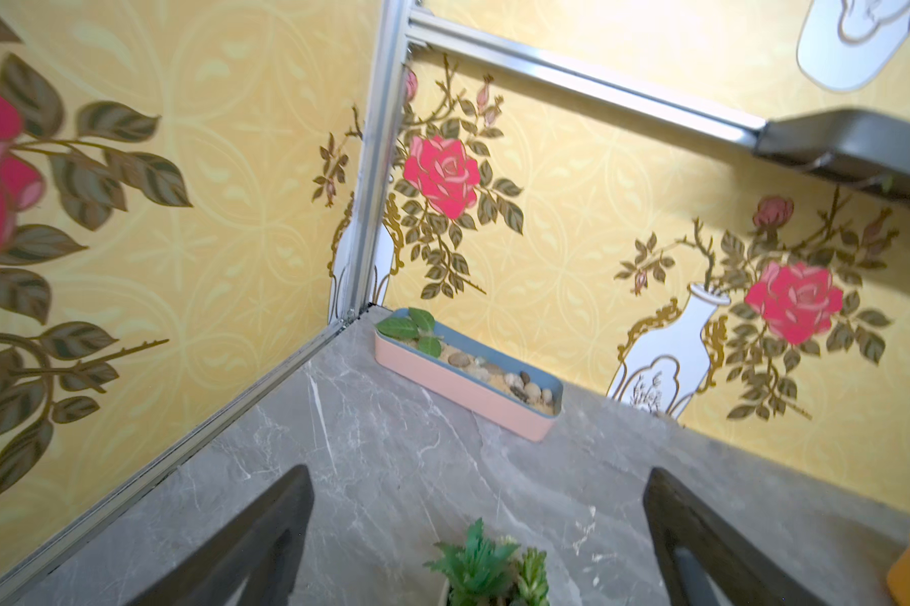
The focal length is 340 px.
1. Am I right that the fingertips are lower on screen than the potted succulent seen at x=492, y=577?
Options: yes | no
no
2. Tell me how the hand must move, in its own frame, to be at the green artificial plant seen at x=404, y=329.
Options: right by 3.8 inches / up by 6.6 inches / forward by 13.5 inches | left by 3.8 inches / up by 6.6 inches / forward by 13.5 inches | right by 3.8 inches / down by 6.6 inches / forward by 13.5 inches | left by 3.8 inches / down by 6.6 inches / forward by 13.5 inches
left by 3.8 inches / down by 6.6 inches / forward by 13.5 inches
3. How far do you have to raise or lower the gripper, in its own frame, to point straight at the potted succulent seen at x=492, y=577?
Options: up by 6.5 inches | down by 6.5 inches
down by 6.5 inches
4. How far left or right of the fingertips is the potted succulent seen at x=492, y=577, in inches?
Right by 0.5 inches.
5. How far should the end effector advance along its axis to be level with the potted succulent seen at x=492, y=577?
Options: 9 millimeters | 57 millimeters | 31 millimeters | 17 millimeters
57 millimeters
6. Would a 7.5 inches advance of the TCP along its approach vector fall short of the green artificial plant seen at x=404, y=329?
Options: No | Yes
Yes
